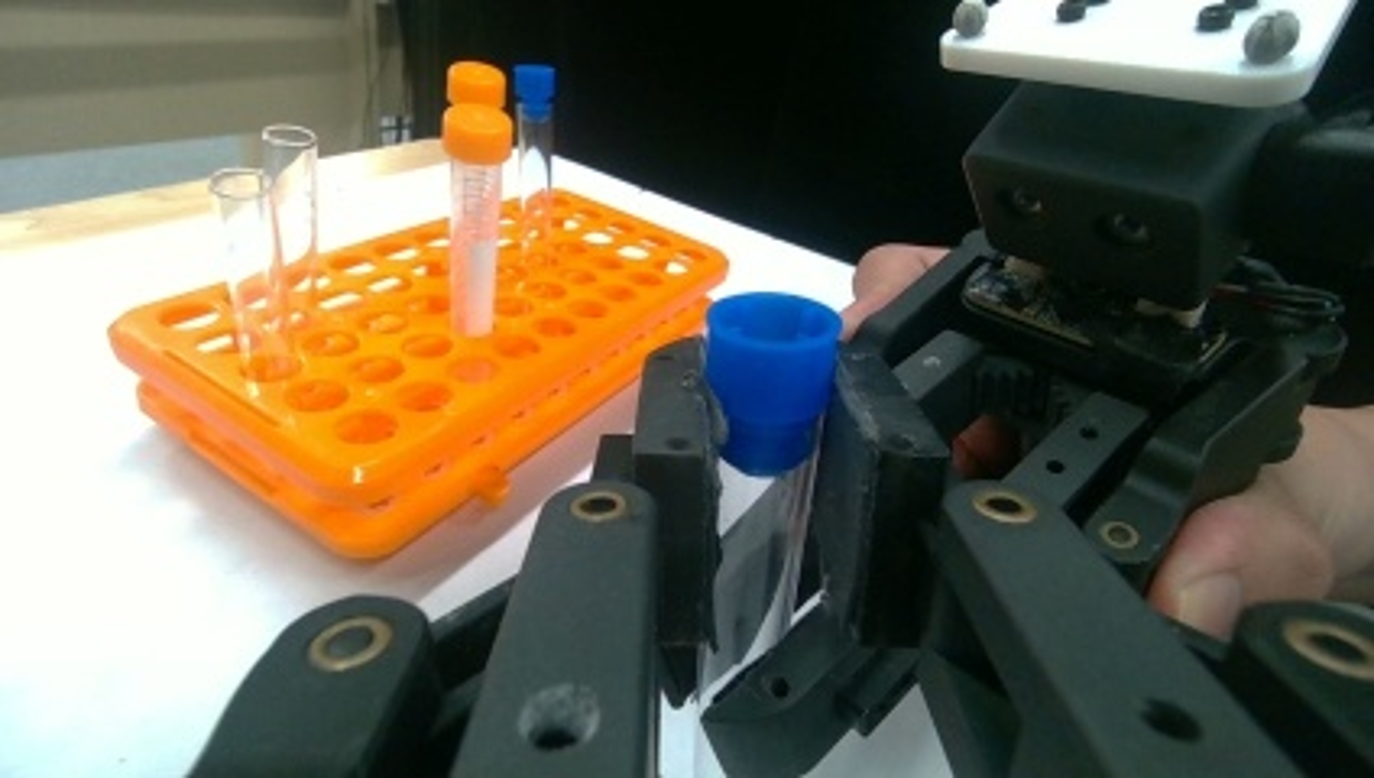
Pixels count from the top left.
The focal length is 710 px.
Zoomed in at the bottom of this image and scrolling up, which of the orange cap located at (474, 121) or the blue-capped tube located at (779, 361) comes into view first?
the blue-capped tube
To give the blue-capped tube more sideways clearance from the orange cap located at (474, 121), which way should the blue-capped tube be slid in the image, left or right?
right
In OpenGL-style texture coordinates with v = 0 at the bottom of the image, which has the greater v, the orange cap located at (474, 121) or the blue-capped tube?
the orange cap
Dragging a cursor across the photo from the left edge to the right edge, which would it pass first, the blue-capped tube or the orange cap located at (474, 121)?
the orange cap
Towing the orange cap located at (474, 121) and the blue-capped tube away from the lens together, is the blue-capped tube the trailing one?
yes
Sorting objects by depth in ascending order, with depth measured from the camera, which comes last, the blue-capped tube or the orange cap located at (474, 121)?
the orange cap
